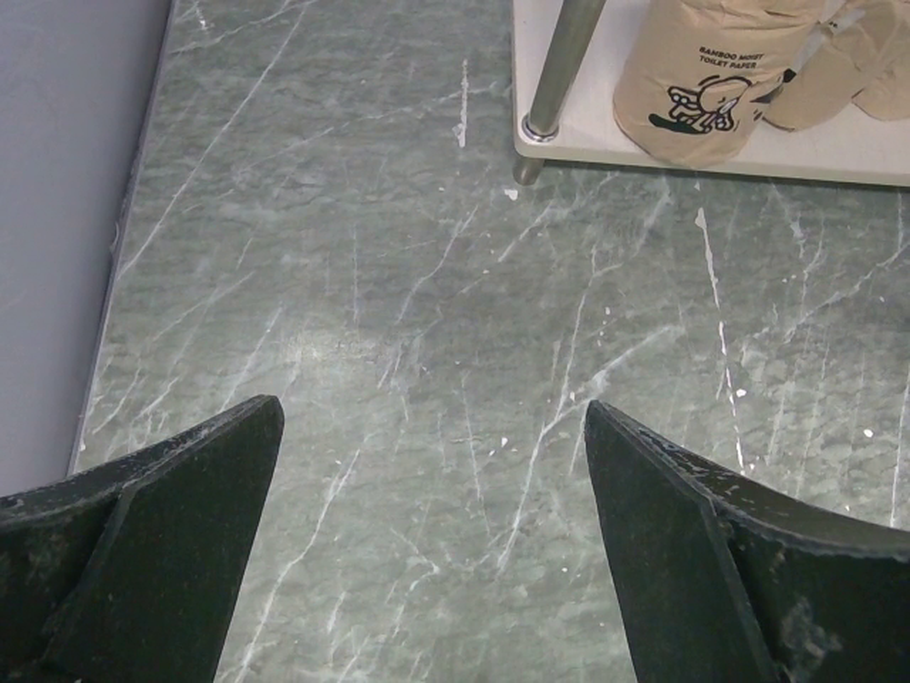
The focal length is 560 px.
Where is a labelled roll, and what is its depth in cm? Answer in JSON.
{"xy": [708, 60], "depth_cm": 35.7}
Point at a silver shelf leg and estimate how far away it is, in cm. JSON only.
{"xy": [550, 93], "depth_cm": 40.4}
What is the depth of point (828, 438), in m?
0.46
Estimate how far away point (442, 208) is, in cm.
49.0
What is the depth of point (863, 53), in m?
0.39
